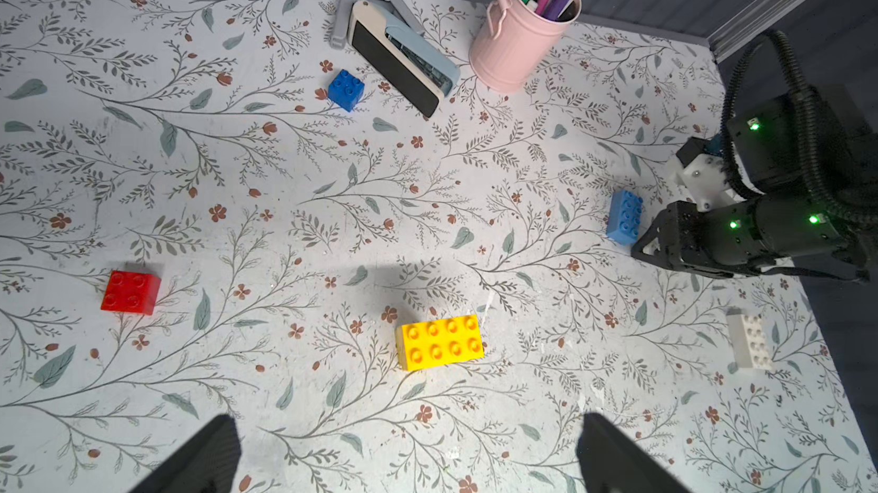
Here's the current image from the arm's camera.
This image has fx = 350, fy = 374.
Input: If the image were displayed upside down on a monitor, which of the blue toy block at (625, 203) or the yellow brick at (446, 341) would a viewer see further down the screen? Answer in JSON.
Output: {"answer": "the blue toy block"}
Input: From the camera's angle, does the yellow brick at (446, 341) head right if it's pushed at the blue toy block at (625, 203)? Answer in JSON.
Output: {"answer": "yes"}
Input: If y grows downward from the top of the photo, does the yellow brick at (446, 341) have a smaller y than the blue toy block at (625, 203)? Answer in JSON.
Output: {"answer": "no"}
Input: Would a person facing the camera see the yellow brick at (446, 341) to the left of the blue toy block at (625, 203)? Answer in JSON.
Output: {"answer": "no"}
